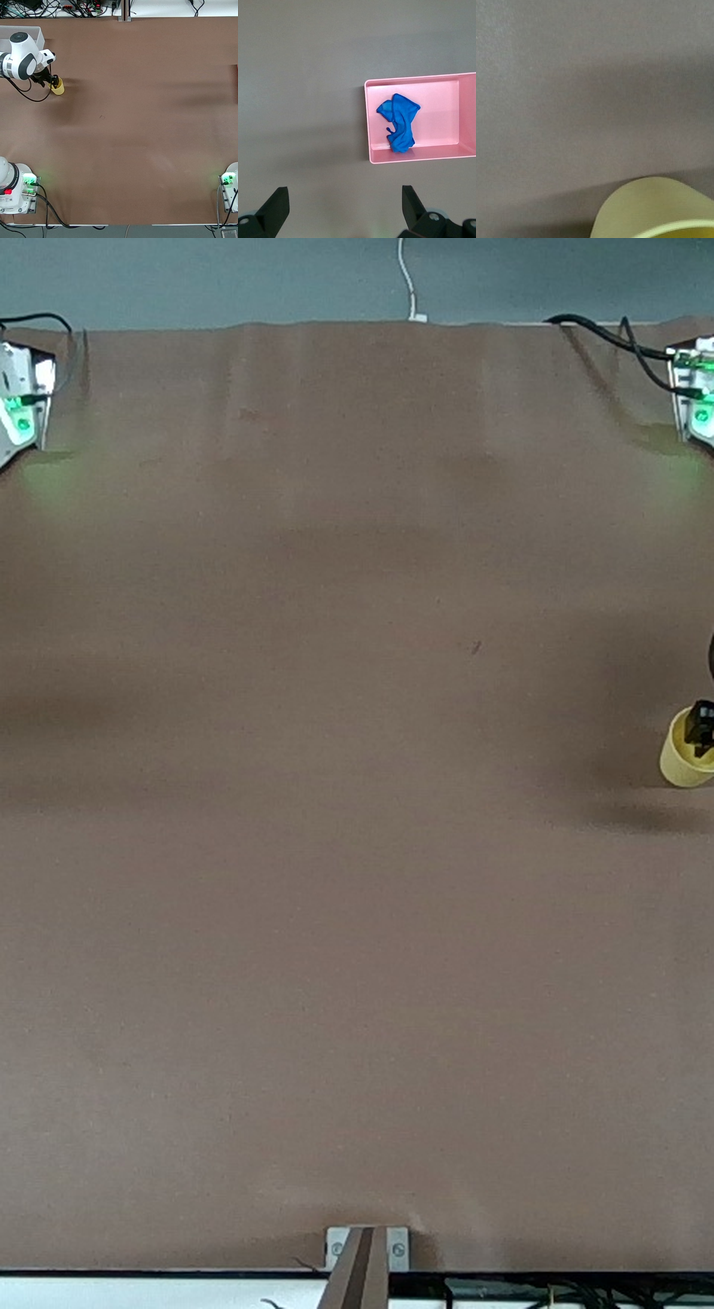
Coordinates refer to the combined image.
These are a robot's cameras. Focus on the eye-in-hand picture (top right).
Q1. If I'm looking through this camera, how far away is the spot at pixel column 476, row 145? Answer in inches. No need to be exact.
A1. Depth: 7 in.

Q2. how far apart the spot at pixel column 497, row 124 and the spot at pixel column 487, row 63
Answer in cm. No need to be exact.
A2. Around 3 cm, point to point.

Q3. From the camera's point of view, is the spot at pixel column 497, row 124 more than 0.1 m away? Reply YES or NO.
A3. YES

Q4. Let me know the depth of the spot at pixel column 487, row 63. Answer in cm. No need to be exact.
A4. Around 18 cm.

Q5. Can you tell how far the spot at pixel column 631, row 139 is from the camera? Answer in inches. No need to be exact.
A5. About 7 in from the camera.

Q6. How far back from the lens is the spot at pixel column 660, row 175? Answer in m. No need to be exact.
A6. Approximately 0.19 m.

